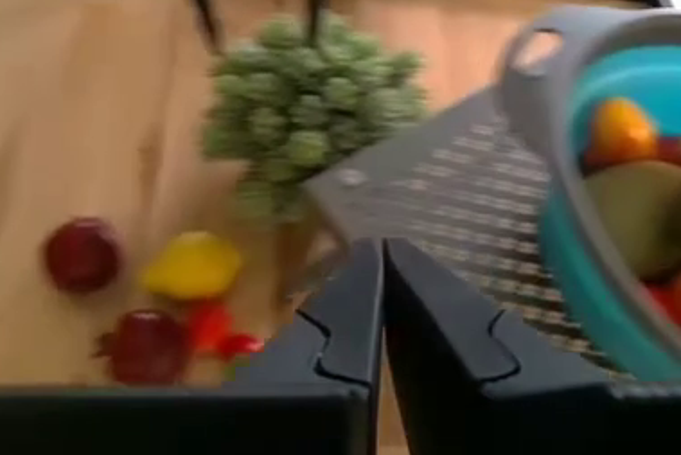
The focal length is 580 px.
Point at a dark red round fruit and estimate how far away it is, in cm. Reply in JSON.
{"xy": [79, 249], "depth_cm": 34.2}
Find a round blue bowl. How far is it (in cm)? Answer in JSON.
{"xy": [678, 60], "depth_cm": 28.7}
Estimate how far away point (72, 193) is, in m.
0.40
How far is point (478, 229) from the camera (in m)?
0.28
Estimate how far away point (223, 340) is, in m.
0.35
